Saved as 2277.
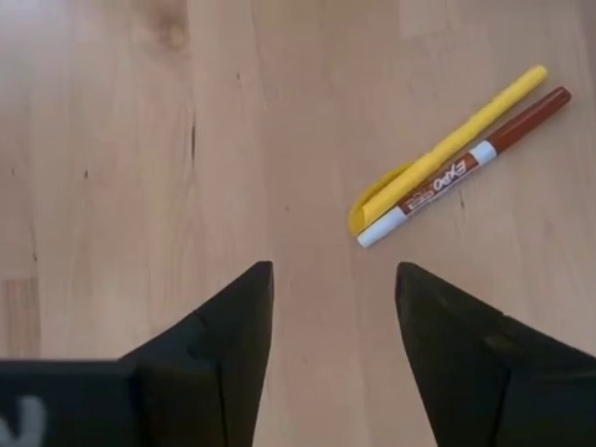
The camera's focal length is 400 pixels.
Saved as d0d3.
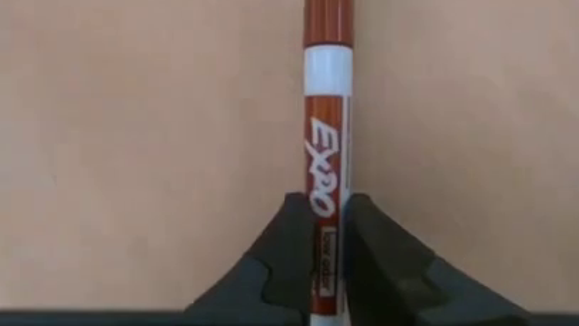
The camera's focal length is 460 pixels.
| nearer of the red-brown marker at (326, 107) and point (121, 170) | The red-brown marker at (326, 107). |
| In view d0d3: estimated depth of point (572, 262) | 104 millimetres. |
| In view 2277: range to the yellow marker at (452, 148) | 226 millimetres. |
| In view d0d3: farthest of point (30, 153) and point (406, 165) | Point (30, 153). |
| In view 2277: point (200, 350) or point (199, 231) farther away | Point (199, 231). |
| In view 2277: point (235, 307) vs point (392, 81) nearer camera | Point (235, 307). |
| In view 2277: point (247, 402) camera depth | 80 millimetres. |
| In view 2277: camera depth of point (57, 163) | 296 millimetres. |
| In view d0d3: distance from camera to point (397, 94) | 113 millimetres. |
